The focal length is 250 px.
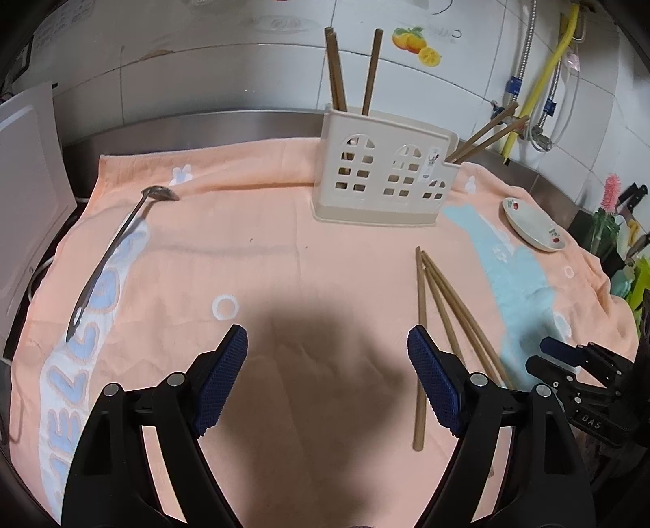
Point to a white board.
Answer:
(29,171)

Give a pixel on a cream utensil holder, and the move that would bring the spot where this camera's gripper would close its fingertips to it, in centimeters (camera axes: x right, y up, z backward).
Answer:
[386, 179], offset (7.2, 13.5, -15.5)

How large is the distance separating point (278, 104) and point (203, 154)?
137 millimetres

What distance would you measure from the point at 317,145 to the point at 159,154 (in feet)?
0.814

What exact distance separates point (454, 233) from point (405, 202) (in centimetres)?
11.1

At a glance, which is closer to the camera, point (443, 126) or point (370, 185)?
point (370, 185)

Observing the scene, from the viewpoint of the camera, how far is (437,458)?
13.4 centimetres

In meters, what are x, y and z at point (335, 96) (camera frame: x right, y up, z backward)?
(0.008, 0.164, -0.208)

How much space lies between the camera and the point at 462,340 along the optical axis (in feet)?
0.713

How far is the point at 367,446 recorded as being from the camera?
0.141 meters

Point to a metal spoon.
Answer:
[99, 270]

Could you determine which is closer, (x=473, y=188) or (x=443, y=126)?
(x=443, y=126)

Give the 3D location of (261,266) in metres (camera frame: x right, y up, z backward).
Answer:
(-0.066, -0.004, -0.246)

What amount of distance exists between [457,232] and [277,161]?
0.299 meters

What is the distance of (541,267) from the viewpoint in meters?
0.341

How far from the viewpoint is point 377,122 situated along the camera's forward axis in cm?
23.1

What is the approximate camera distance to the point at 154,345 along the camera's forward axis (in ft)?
0.536

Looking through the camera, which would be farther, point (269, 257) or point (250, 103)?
point (250, 103)

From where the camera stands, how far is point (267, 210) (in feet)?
1.038

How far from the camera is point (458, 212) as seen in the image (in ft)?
1.376
